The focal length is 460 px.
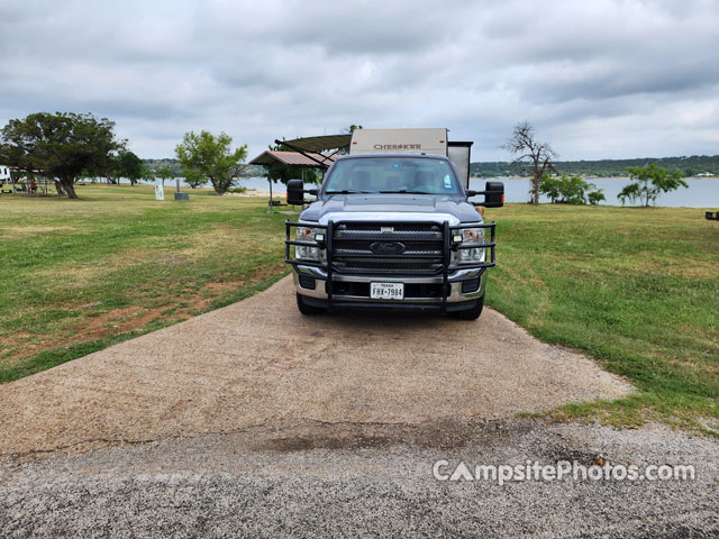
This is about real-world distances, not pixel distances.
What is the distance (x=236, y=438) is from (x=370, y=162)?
14.6 ft

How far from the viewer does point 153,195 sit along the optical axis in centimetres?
4384

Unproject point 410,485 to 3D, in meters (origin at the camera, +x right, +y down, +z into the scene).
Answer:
(0.28, 1.18, 2.49)

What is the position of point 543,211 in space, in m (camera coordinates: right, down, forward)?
(11.66, -3.67, 28.92)

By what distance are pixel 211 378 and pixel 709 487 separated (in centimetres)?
344

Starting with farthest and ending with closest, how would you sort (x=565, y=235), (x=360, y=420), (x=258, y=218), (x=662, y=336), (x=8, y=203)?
(x=8, y=203)
(x=258, y=218)
(x=565, y=235)
(x=662, y=336)
(x=360, y=420)

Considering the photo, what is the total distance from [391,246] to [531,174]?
142ft

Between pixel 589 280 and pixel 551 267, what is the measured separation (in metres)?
1.26

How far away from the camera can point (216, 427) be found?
3084 mm

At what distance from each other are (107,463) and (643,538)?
2867 millimetres

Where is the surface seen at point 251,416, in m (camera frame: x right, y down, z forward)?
(-0.77, 1.04, 3.23)

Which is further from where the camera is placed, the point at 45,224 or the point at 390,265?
the point at 45,224

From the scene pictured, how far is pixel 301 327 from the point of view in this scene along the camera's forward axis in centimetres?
526

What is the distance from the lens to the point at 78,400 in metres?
3.44

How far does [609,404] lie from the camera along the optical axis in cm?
341

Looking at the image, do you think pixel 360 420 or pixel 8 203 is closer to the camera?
pixel 360 420

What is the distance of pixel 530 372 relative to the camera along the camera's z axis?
404 centimetres

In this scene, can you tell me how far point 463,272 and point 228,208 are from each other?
25712 millimetres

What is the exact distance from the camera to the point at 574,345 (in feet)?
15.5

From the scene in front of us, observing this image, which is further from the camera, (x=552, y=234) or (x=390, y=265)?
(x=552, y=234)

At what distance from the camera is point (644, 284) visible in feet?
25.1

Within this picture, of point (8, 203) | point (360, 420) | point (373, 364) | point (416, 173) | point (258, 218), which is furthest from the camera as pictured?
point (8, 203)

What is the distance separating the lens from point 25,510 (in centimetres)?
230
